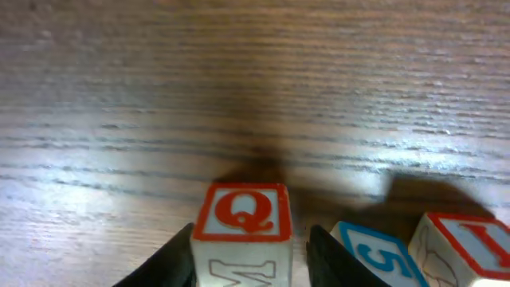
At which pixel can you see a red-marked cube, and how far away, in centimeters? Write "None" for anything that's not in the picture.
=> (470,242), 8.6 cm
I want to know the distance between the gripper fingertips and the block at (241,210). Write "None" for anything that's not in the picture.
=> 2.2 cm.
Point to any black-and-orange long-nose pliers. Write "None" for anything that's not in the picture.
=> None
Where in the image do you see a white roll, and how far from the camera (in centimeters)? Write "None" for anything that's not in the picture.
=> None
